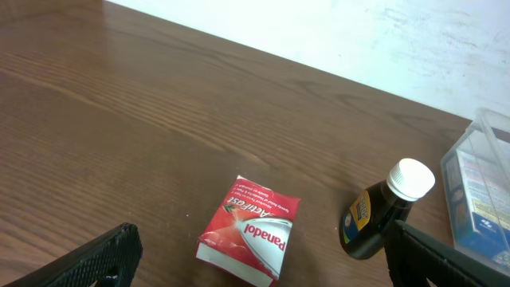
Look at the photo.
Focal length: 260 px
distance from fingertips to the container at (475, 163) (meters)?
0.365
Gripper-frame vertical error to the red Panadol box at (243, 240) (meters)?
down by 0.096
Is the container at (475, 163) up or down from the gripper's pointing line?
down
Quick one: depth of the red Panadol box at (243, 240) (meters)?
0.217
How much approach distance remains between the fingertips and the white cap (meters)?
0.099
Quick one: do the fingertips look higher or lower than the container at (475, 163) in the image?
lower
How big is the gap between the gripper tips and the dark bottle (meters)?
0.169
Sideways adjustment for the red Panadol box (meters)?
left by 0.011
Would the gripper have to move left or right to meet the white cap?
right
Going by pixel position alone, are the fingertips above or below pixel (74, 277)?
above
